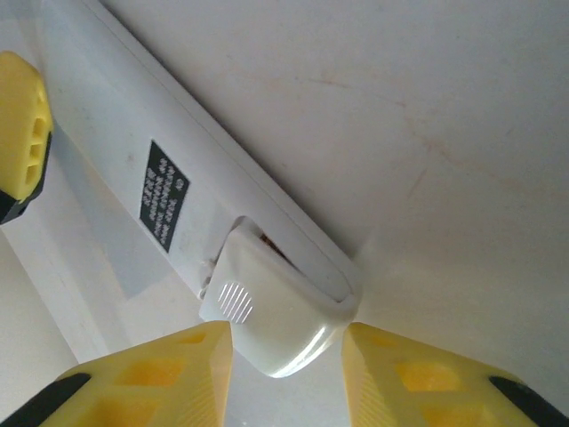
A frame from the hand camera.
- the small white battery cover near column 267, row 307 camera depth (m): 0.088
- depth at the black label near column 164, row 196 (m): 0.101
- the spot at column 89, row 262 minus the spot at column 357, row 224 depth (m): 0.176
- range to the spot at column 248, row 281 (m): 0.089
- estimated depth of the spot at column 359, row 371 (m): 0.076
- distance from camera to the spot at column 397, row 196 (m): 0.075
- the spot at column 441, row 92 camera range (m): 0.061
